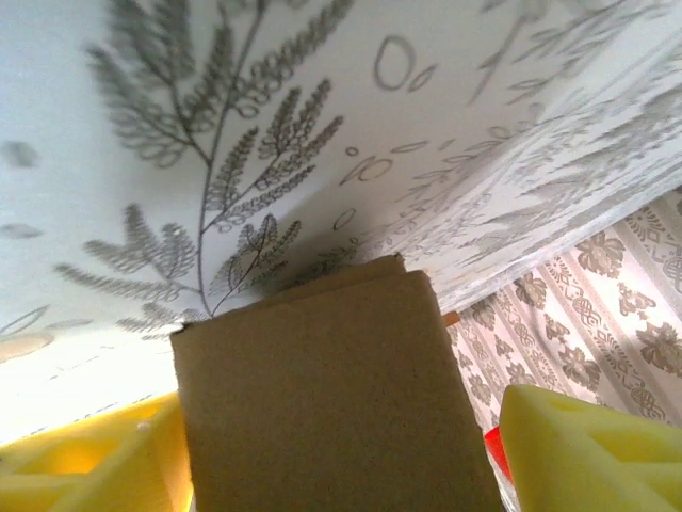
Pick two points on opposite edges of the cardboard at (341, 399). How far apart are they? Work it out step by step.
True size ≈ 5.0 cm
Endpoints: (186, 424), (461, 381)
Size in pixels = √((461 − 186)² + (424 − 381)²) = 278 px
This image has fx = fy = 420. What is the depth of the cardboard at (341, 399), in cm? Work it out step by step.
Depth = focal length × true size ÷ size in pixels = 420 × 5.0 ÷ 278 = 7.6 cm
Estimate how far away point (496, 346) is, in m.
0.775
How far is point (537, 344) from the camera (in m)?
0.676
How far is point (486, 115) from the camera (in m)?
0.069
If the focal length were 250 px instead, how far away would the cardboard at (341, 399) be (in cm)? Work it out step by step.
Depth = focal length × true size ÷ size in pixels = 250 × 5.0 ÷ 278 = 4.5 cm
